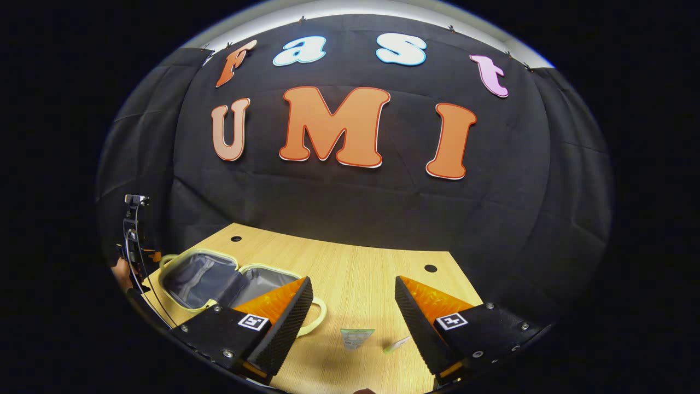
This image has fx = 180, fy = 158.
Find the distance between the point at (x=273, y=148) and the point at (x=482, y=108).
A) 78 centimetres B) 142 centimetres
A

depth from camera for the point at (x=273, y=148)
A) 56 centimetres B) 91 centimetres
A

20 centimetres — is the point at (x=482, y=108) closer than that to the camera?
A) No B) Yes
A

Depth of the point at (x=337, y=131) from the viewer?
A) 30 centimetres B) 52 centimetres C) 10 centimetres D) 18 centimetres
B

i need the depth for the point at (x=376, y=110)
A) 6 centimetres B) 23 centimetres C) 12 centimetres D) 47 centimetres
D

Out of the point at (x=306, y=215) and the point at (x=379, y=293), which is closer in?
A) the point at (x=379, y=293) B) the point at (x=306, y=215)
A

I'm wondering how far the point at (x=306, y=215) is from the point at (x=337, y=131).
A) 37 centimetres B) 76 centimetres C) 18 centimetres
A

